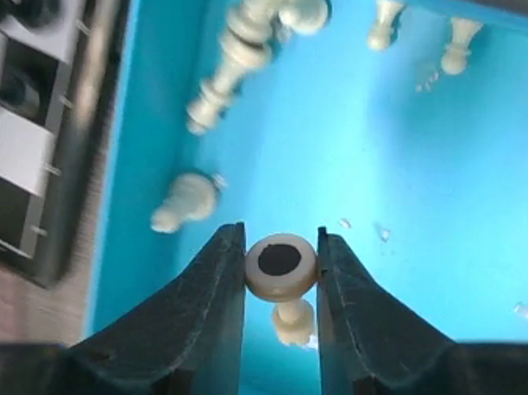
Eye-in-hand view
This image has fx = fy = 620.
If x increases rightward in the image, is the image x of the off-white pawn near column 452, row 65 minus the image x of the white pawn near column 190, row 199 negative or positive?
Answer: positive
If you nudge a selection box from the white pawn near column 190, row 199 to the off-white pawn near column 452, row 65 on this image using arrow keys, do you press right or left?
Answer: right
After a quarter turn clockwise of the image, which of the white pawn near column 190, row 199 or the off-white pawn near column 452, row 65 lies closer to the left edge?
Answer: the white pawn
